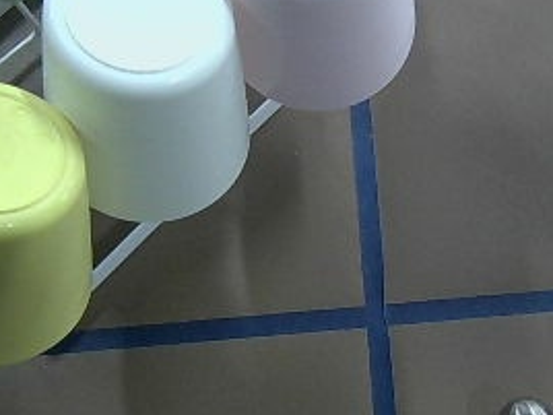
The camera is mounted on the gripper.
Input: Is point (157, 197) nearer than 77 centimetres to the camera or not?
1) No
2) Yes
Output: 2) Yes
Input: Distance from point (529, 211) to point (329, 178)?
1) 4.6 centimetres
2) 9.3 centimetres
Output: 2) 9.3 centimetres
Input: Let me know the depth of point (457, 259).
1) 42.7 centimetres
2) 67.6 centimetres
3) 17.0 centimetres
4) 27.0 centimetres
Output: 1) 42.7 centimetres
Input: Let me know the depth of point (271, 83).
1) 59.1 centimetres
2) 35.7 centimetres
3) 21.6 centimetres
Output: 2) 35.7 centimetres
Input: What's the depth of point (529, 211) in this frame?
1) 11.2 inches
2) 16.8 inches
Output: 2) 16.8 inches
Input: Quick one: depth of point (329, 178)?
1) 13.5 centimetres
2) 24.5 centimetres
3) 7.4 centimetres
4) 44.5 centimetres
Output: 4) 44.5 centimetres
